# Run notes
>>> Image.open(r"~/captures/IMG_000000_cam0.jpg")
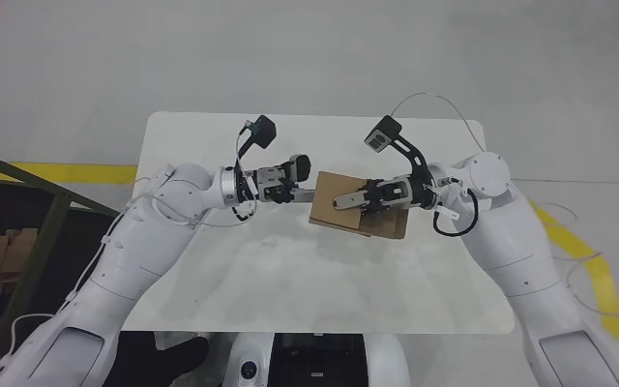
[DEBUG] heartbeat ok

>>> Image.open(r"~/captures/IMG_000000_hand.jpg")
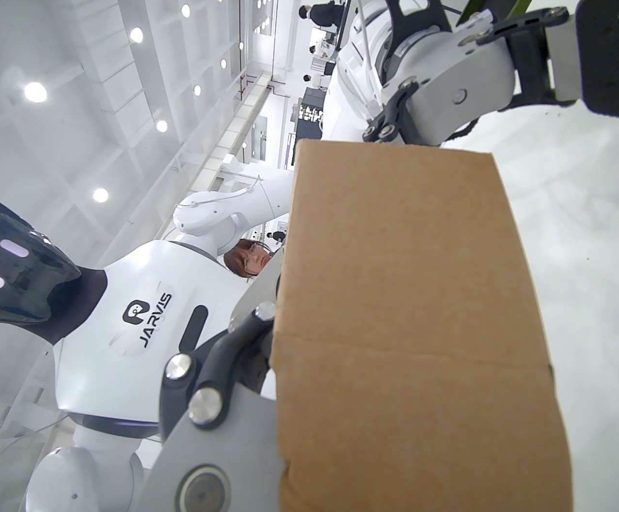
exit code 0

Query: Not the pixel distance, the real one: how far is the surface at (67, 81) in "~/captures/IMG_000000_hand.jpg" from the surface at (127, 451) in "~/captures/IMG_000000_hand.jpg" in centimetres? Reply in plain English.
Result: I get 495.6 cm.
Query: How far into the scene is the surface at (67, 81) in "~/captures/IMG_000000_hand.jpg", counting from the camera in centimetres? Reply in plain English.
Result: Close to 274.8 cm.
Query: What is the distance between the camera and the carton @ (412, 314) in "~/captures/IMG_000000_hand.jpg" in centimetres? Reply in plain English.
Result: Somewhere near 5.9 cm.
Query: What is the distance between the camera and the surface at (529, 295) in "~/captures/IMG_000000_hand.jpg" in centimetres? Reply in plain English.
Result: That's 6.1 cm.
